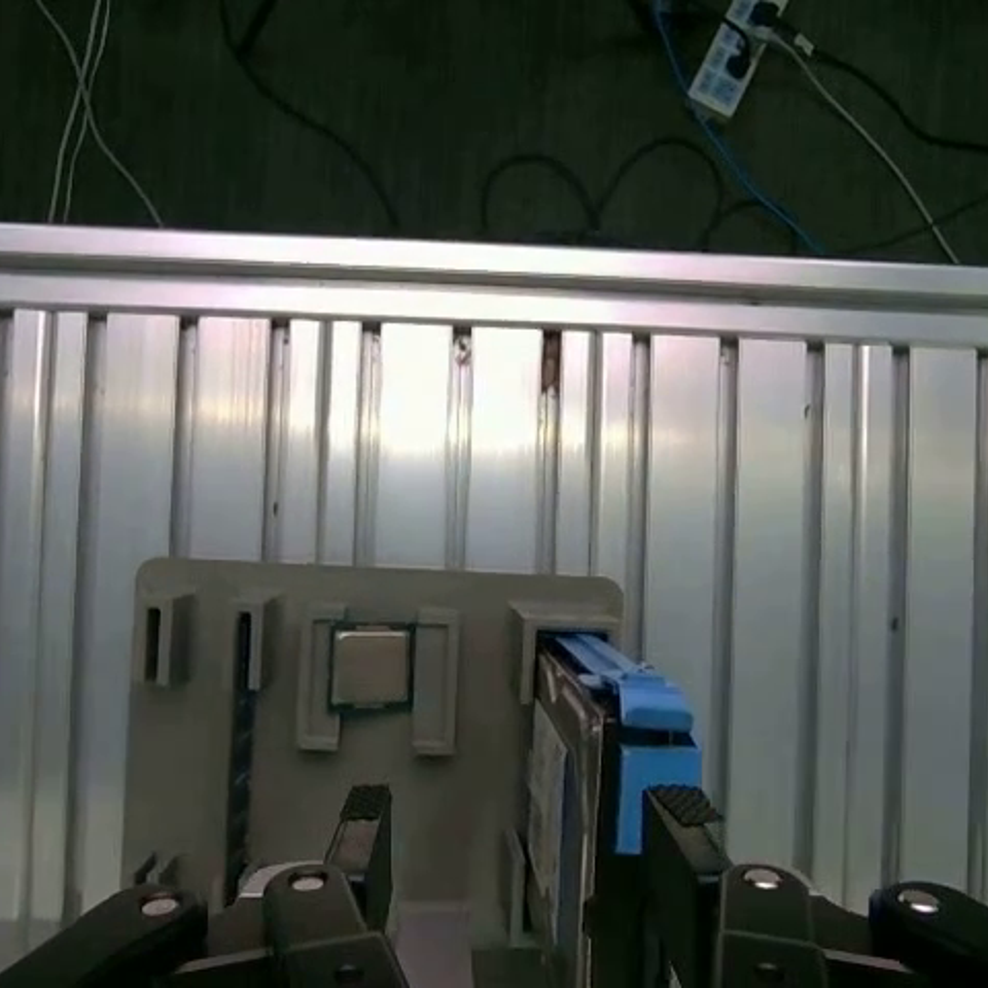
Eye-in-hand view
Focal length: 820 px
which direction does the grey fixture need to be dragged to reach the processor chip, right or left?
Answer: Right.
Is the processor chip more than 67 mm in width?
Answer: No.
